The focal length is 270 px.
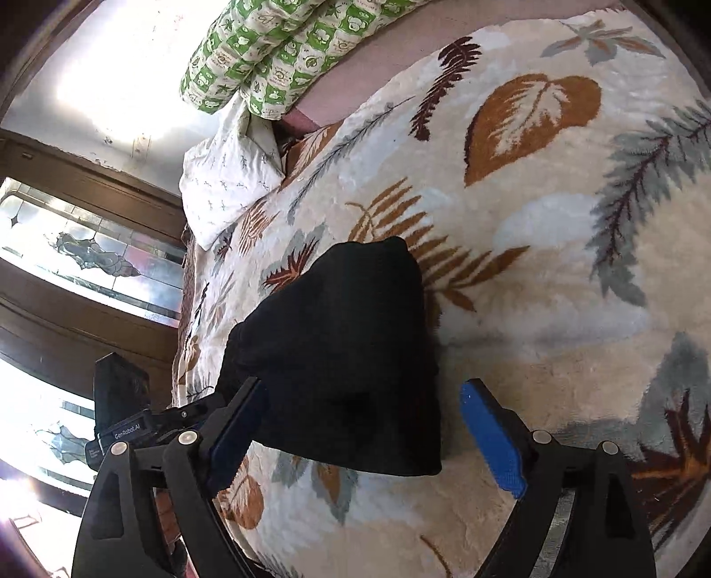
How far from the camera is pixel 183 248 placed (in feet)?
3.45

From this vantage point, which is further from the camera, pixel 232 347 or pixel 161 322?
pixel 161 322

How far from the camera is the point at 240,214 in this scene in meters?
0.53

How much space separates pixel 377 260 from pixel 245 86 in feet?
1.50

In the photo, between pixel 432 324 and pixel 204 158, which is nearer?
pixel 432 324

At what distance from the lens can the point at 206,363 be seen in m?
0.45

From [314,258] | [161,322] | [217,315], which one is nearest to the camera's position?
[314,258]

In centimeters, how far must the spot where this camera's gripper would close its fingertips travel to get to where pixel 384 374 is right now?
1.4

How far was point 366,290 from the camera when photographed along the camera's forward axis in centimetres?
15.2

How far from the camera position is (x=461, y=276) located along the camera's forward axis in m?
0.17

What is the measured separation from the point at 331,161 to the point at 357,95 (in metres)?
0.15

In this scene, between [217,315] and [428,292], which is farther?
[217,315]

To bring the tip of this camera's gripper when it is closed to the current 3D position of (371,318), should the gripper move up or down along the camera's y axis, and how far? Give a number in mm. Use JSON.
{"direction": "up", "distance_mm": 30}

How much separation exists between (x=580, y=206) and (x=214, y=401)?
0.30m

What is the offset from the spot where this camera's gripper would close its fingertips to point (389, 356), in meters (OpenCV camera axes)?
(0.013, -0.010, 0.011)

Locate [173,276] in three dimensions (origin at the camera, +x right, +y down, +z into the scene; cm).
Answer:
(-85.4, -13.1, 101.9)

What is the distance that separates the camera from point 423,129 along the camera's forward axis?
234 millimetres

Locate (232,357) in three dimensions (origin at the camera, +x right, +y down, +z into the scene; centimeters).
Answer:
(-12.0, 4.7, 22.9)

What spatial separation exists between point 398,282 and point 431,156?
0.14 meters

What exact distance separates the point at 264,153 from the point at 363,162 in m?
0.27

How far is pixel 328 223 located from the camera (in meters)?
0.30

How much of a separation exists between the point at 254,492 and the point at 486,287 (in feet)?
1.02

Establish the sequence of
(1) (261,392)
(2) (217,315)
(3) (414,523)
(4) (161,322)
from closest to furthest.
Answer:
1. (1) (261,392)
2. (3) (414,523)
3. (2) (217,315)
4. (4) (161,322)

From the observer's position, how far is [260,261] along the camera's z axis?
416 mm

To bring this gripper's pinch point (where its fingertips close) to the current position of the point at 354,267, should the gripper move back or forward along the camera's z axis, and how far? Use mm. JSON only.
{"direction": "forward", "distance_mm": 29}

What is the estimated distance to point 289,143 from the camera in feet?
1.55

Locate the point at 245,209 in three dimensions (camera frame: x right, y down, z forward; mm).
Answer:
(-248, -203, 516)
